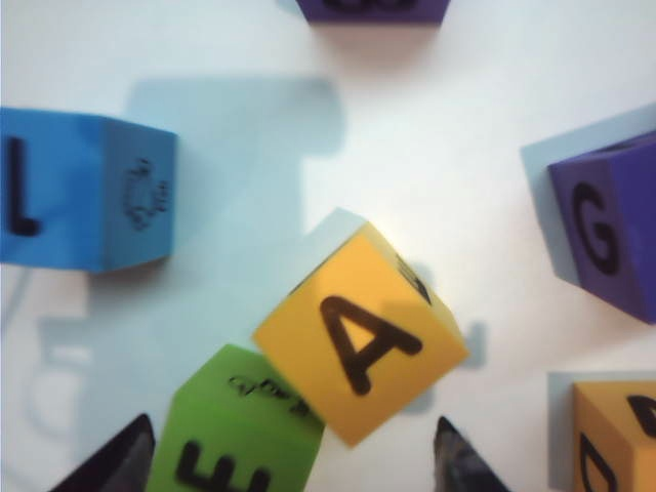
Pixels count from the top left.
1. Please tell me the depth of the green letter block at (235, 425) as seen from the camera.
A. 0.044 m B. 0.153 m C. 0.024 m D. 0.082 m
B
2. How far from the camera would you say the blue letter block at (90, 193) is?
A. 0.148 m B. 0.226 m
A
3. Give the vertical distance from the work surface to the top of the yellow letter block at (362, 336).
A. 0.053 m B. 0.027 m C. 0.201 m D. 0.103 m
A
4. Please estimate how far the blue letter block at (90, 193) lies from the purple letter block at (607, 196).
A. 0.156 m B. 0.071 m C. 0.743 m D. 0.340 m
A
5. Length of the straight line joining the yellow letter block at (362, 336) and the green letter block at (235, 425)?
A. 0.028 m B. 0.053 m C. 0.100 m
B
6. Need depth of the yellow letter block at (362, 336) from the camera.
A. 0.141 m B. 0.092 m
A
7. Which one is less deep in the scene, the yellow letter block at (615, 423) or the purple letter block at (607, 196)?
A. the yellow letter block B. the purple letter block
B
